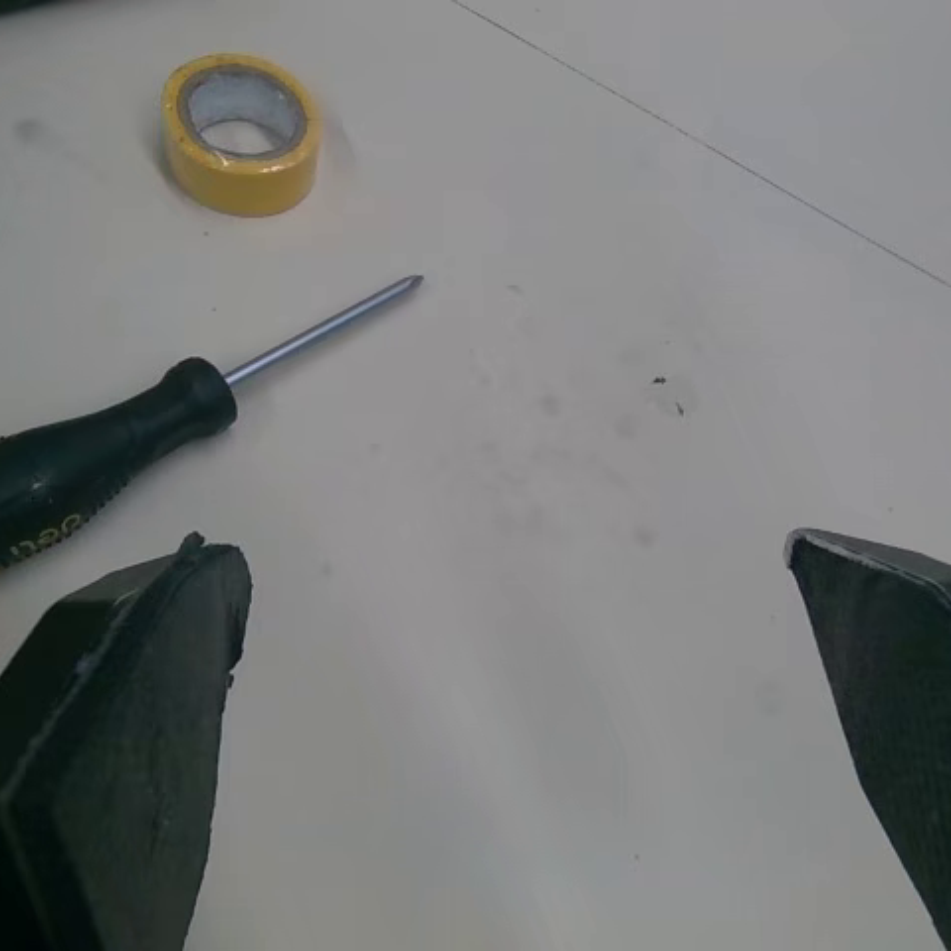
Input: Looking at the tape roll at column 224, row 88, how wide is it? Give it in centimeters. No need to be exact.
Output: 5 centimeters.
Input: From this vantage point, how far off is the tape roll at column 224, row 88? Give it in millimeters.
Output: 240 millimeters.
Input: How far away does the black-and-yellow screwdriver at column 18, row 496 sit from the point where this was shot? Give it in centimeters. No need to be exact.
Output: 17 centimeters.
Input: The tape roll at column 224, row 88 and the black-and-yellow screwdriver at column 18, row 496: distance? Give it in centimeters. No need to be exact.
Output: 14 centimeters.
